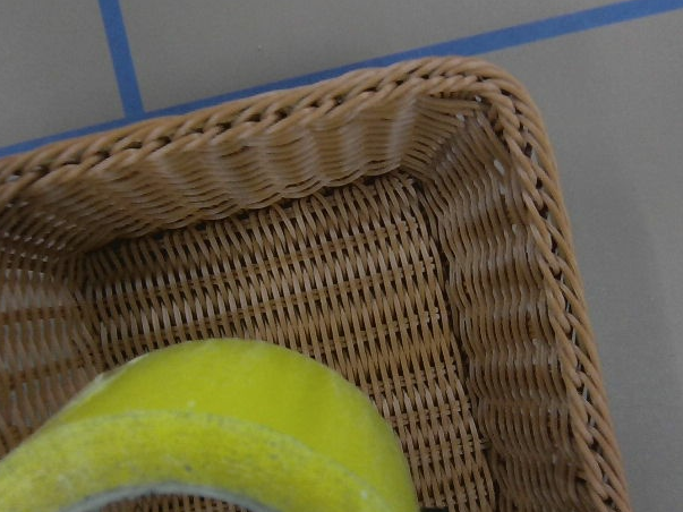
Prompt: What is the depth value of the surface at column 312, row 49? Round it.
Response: About 0.27 metres.

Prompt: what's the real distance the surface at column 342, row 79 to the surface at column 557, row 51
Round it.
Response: 0.13 metres or so.

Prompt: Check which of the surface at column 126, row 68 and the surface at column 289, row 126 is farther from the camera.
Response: That would be the surface at column 126, row 68.

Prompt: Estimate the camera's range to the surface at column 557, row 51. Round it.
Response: About 0.27 metres from the camera.

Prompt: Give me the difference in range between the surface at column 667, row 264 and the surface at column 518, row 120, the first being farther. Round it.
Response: It's 0.07 metres deeper.

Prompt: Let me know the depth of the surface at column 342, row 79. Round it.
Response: Roughly 0.20 metres from the viewpoint.

